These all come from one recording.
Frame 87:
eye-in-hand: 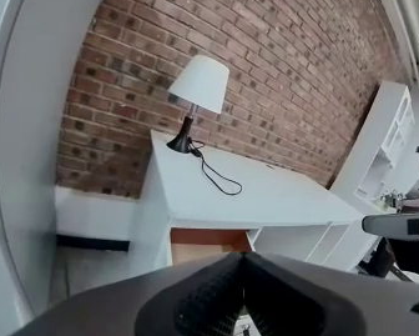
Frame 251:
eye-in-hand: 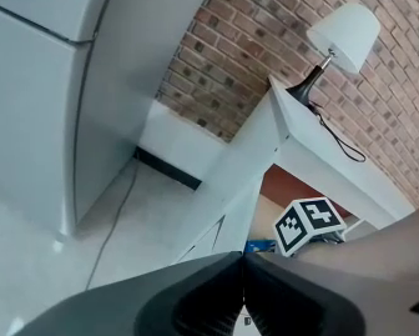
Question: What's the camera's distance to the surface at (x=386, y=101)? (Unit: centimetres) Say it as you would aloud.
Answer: sixty-five centimetres

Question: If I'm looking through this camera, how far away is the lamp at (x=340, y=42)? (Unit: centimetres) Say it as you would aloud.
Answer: thirty-nine centimetres

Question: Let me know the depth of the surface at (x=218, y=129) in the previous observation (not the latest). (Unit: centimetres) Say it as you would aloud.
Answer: one hundred two centimetres

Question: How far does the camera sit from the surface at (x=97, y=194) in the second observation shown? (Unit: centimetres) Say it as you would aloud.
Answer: seventy-five centimetres

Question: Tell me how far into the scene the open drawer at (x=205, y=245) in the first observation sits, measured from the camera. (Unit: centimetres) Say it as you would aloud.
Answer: sixty-six centimetres

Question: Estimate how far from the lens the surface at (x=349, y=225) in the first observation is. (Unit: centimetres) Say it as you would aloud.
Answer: ninety-nine centimetres

